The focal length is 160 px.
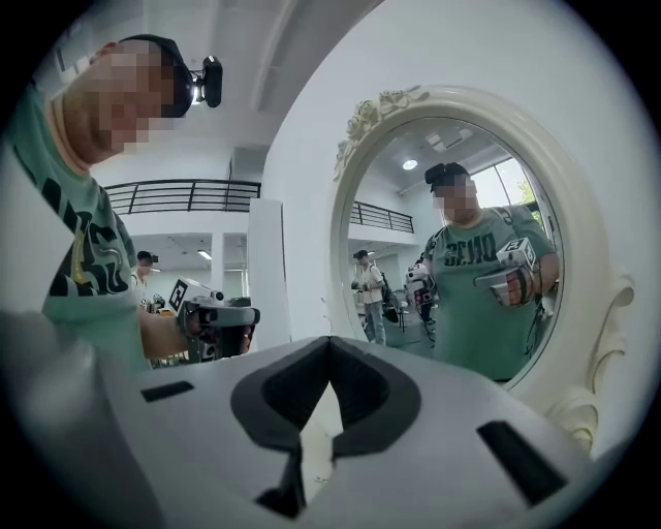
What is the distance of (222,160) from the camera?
3.168 metres

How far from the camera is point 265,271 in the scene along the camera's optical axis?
107.8cm

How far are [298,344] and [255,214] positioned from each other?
4.057 ft

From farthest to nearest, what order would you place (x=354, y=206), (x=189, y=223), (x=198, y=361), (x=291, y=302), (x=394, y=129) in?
(x=189, y=223)
(x=291, y=302)
(x=354, y=206)
(x=394, y=129)
(x=198, y=361)

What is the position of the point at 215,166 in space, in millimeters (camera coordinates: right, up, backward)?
(-2954, 2462, -3067)

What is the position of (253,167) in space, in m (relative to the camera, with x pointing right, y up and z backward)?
(-2.072, 2.548, -3.540)

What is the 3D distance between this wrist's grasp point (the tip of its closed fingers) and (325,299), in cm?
35.0

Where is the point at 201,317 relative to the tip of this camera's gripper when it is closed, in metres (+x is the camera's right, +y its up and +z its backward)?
(-0.208, -0.037, -0.102)

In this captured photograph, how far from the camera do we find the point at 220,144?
3.029 metres

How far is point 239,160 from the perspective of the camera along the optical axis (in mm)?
3375

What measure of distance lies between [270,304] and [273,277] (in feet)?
0.639

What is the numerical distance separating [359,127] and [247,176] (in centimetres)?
432.6

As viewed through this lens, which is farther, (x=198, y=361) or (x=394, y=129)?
(x=394, y=129)

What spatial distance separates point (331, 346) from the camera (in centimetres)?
9.8

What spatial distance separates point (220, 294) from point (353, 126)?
490mm

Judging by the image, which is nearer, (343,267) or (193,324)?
(193,324)

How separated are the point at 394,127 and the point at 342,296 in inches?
17.36

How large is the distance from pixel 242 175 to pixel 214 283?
280.2 centimetres

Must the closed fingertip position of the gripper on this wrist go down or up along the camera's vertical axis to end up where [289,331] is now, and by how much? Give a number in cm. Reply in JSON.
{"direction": "down", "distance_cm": 44.1}

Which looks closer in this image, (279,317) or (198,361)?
(198,361)

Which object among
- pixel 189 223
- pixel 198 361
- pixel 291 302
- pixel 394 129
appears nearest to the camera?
pixel 198 361

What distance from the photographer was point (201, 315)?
209mm

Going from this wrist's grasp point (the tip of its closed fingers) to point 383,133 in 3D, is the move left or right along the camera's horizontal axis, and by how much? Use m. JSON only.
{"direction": "right", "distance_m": 0.124}

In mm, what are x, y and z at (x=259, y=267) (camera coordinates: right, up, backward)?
(-512, -26, -1060)

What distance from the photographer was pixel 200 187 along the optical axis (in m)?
2.694

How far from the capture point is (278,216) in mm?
1193

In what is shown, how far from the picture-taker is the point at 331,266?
1.518 ft
